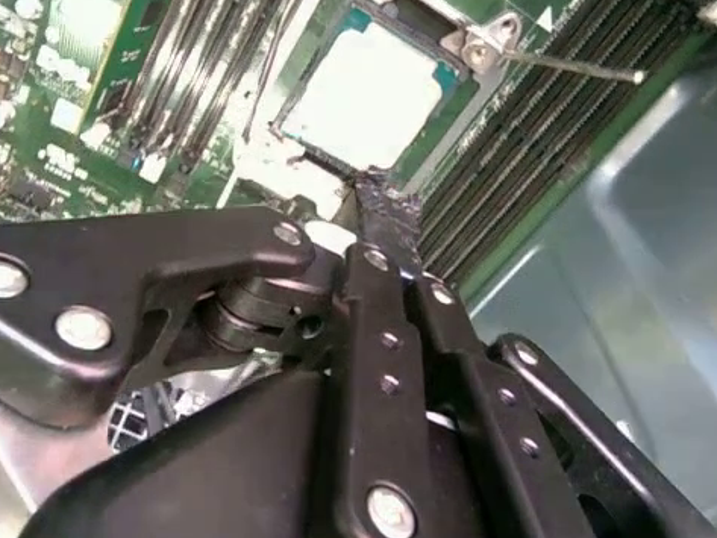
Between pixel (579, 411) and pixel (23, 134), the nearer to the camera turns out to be pixel (579, 411).
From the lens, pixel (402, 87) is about 215mm away.
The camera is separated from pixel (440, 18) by 208mm.
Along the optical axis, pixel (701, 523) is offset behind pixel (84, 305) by 25mm.
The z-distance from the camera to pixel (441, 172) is 241mm.
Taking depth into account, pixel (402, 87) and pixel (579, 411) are 140mm apart.
